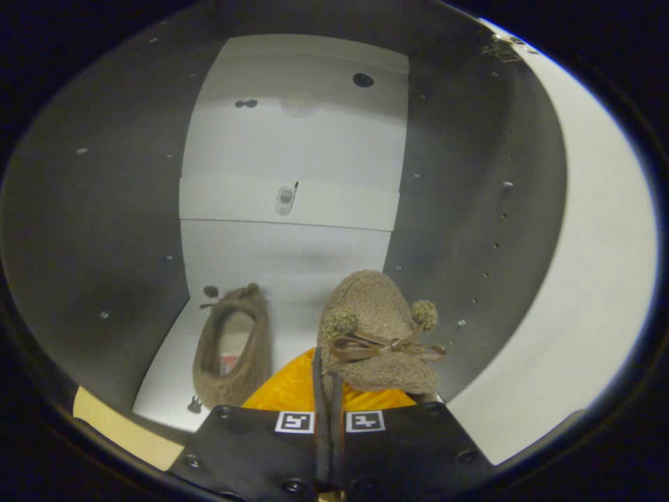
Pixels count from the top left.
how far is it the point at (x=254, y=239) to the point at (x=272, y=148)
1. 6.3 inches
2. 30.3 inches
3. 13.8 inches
1.
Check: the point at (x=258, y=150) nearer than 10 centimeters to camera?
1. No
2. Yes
1.
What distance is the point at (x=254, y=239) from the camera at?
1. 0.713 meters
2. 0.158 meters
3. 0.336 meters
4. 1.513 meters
3.
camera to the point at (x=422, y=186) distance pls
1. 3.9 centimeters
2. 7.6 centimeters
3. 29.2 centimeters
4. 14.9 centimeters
3.
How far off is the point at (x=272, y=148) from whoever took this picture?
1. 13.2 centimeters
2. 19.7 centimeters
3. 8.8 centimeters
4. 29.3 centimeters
4.
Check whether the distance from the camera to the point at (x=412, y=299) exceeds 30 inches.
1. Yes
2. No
2.
